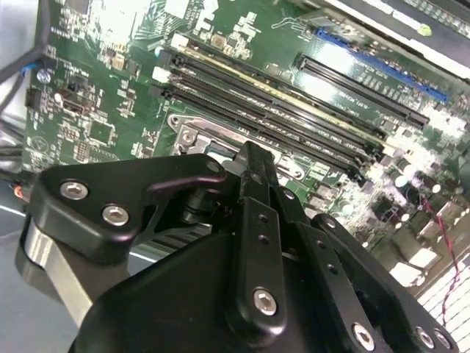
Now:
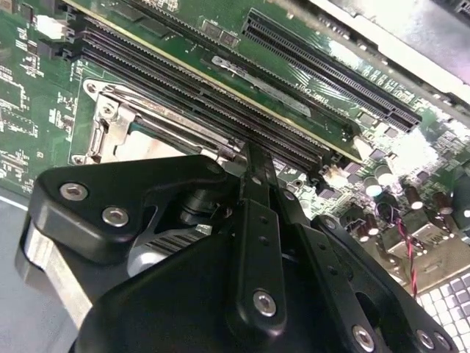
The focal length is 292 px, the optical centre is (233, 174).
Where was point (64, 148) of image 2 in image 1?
hidden
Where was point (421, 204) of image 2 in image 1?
[439, 187]
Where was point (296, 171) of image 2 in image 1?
[337, 174]
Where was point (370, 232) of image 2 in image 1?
[402, 218]
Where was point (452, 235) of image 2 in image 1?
[467, 211]
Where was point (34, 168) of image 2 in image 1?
hidden
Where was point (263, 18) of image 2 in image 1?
[313, 59]
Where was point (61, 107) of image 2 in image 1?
[144, 139]
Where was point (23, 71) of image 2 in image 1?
[118, 113]
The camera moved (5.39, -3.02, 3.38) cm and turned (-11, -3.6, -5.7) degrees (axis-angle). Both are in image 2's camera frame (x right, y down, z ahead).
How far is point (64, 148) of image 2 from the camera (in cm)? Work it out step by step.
Match in image 1: hidden, so can't triangulate
Depth ≈ 18.6 cm
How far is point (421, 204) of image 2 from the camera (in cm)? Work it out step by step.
Match in image 1: (439, 187)
Lens distortion: small
Without the rotation = (439, 187) rotated by (11, 3.6, 5.7) degrees = (469, 153)
Parallax in y = 153 − 204 = -51 px
Pixels from centre = 153 − 174 = -21 px
Depth = (focal length × move down − pixels from centre × move ahead) ÷ parallax = (292 × (-3.02) − (-21) × 3.38) ÷ (-51) = (-881.84 − (-70.98)) ÷ (-51) = -810.86 ÷ (-51) = 15.9 cm
